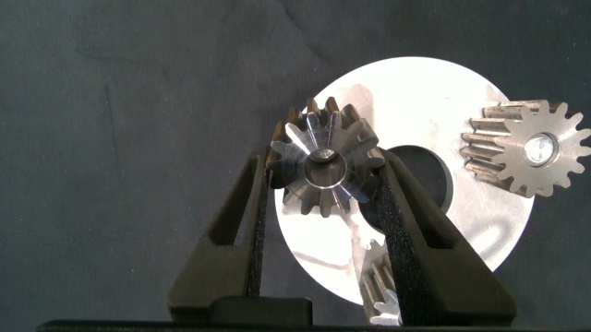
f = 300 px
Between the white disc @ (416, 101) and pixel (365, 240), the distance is 7.7 centimetres.
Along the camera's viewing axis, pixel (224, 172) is 16.3 centimetres out.
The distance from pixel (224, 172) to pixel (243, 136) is 2.3 centimetres.
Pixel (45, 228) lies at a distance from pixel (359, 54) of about 20.0 centimetres.
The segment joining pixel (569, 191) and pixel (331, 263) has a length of 13.8 centimetres.
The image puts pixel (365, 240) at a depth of 16.1 centimetres.
